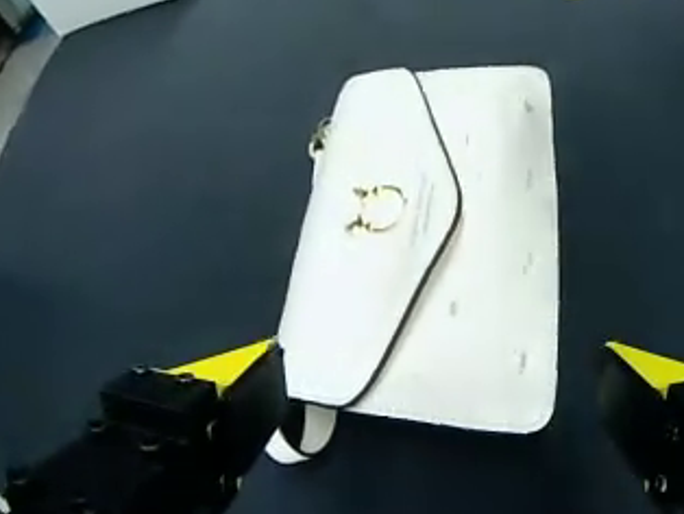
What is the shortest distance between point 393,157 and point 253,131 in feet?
0.531

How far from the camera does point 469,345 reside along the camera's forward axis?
19.5 cm

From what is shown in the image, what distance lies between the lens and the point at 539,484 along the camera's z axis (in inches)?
8.43

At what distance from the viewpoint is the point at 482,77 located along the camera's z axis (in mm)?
249

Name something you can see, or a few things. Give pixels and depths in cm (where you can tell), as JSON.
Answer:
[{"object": "bag", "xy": [430, 245], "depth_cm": 21.6}, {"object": "gold ring clasp", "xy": [377, 207]}]

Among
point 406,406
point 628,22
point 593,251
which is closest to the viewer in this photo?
point 406,406

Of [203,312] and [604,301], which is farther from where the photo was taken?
[203,312]

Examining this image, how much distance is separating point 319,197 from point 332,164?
0.021 metres

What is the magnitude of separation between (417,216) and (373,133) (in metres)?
0.060

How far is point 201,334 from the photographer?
0.306 meters

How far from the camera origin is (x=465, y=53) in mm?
333

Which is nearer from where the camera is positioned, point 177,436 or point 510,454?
point 177,436

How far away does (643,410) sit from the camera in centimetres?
7.8

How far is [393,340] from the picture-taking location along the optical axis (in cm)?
20.6

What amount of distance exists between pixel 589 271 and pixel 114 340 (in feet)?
1.111

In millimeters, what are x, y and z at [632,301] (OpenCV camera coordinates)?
(168, 31, 232)

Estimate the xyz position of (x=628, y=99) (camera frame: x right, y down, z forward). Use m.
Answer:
(0.209, -0.114, 0.278)

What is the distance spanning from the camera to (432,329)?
8.00 inches
